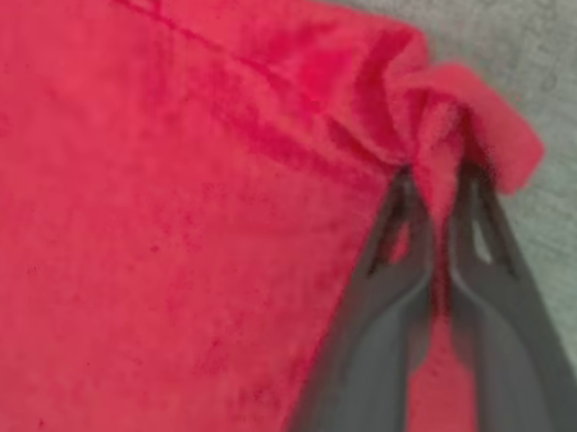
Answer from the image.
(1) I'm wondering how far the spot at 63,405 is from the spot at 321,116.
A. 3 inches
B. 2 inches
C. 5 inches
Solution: A
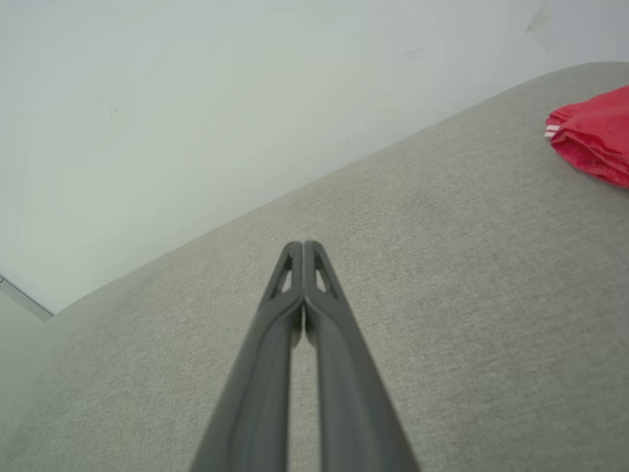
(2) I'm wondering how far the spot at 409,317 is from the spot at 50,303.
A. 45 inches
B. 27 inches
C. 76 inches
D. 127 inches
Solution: A
